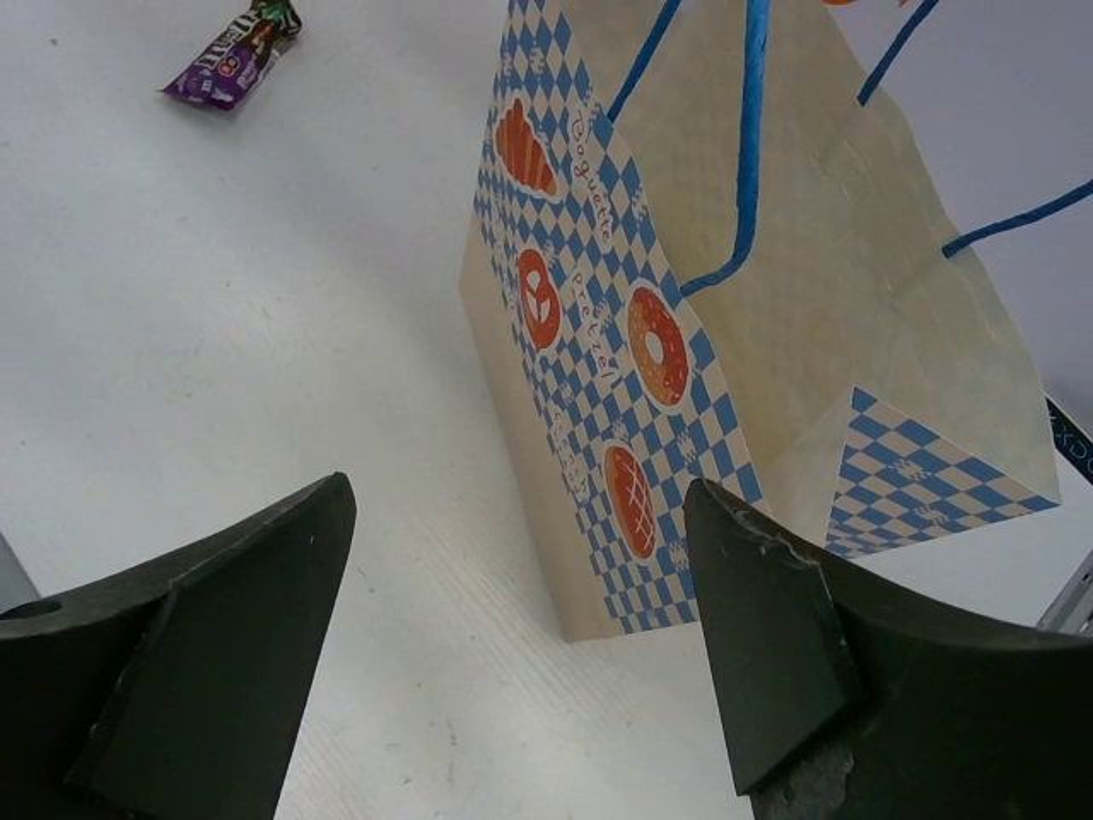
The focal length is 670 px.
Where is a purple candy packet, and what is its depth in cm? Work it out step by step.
Location: (236, 60)
Endpoints: (217, 38), (259, 81)
Size in pixels = √((259 − 217)² + (81 − 38)²) = 60 px
Real size ≈ 4.6 cm
Depth = focal length × real size ÷ size in pixels = 670 × 4.6 ÷ 60 = 51.4 cm
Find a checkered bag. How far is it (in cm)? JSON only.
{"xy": [608, 380], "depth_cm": 29.7}
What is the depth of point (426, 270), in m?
0.523
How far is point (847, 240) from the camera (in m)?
0.320
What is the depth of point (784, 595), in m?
0.091
